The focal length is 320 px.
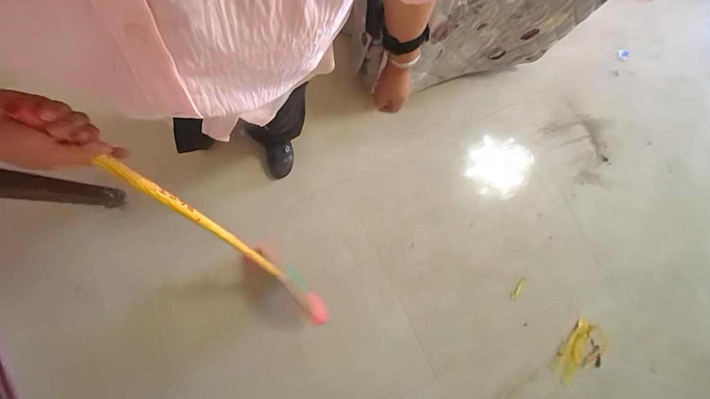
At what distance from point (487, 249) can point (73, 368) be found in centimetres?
144.3

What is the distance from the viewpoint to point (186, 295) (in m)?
1.329

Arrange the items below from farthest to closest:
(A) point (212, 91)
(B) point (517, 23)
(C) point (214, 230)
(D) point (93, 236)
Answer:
(D) point (93, 236), (B) point (517, 23), (C) point (214, 230), (A) point (212, 91)

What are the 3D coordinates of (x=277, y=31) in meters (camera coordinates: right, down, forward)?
(-0.052, -0.114, 0.218)

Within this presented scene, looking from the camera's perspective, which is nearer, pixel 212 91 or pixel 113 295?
pixel 212 91

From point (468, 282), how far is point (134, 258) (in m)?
1.280

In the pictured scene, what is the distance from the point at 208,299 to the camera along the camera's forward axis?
1.372 m

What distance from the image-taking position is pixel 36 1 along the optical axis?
15.5 cm

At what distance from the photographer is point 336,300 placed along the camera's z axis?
50.64 inches

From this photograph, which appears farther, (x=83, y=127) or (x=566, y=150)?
(x=566, y=150)

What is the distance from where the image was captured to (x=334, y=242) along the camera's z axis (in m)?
1.267

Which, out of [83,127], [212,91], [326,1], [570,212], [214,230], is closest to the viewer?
[326,1]

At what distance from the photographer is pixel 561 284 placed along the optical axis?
4.060 ft

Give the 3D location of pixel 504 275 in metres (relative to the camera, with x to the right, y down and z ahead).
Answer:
(0.587, 0.295, 1.249)

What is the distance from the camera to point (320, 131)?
135.0cm

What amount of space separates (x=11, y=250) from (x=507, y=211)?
1635mm

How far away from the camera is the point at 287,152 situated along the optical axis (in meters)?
1.206

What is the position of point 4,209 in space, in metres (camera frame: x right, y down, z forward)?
(-0.992, 0.027, 0.927)

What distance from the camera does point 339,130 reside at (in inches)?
53.69

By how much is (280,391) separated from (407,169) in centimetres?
105.0

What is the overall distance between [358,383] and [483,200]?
90.1 centimetres

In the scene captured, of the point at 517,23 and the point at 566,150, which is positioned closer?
the point at 517,23

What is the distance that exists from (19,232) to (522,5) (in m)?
1.612
